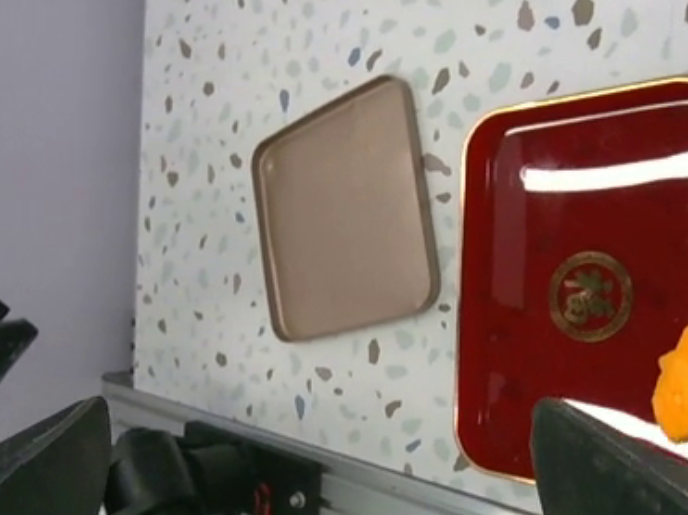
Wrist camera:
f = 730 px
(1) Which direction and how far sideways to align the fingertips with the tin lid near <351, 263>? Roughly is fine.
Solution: Roughly 2cm right.
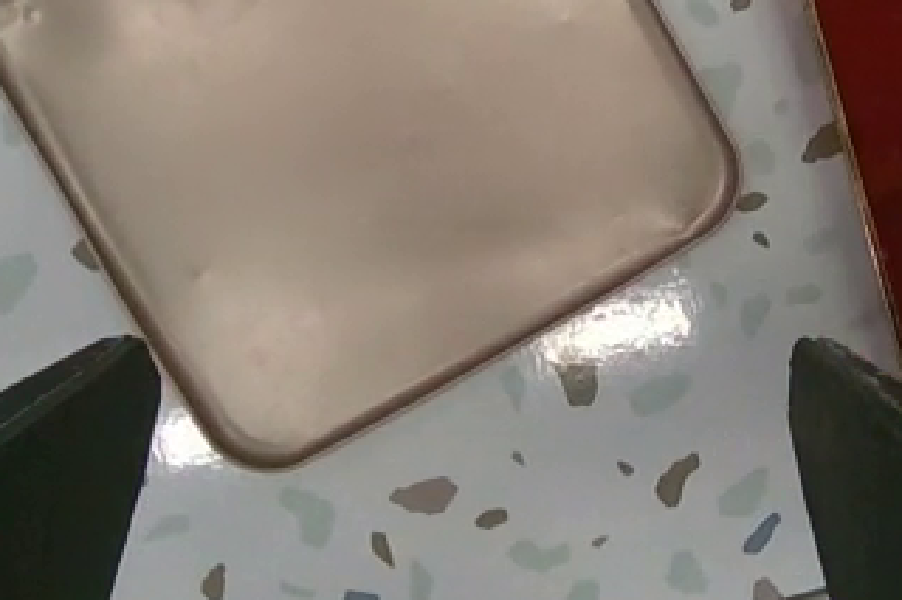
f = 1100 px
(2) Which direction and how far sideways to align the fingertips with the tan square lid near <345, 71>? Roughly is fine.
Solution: Roughly 5cm left.
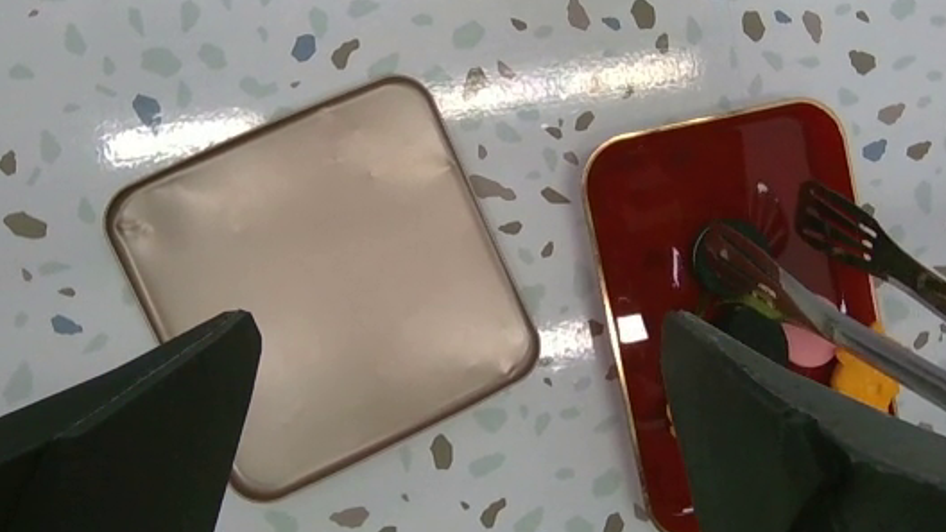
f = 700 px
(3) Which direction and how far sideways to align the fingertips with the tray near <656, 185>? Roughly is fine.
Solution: Roughly 10cm right.
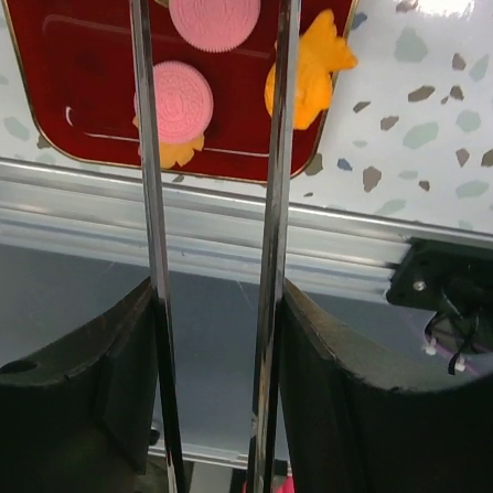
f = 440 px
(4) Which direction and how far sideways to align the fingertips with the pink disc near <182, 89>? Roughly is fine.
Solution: Roughly 2cm left.
